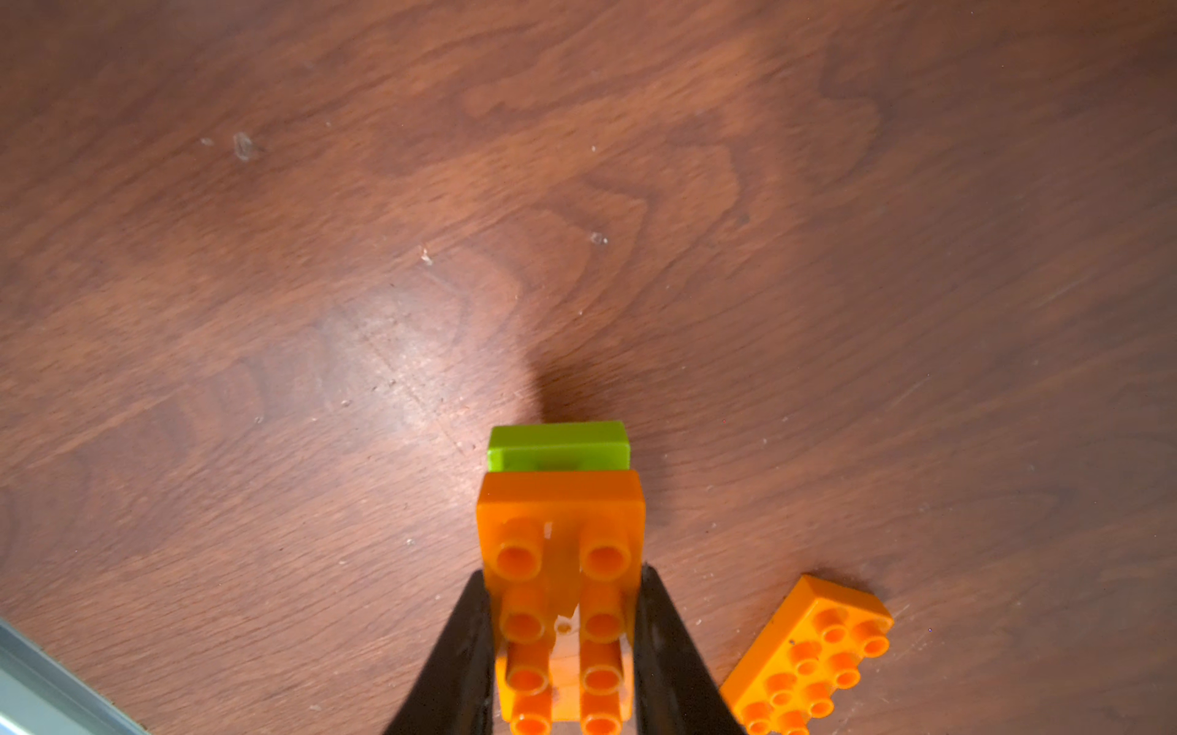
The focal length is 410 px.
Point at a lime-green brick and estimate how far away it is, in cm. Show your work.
Position in the image: (541, 448)
Edges: (488, 447), (629, 445)
Size in pixels = √((629 - 488)² + (447 - 445)²) = 141 px
Physical size ≈ 3.2 cm
Distance = focal length · physical size / size in pixels = 410 · 3.2 / 141 = 9.3 cm
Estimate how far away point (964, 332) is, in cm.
11.6
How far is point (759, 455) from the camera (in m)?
0.13
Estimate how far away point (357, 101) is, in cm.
9.0
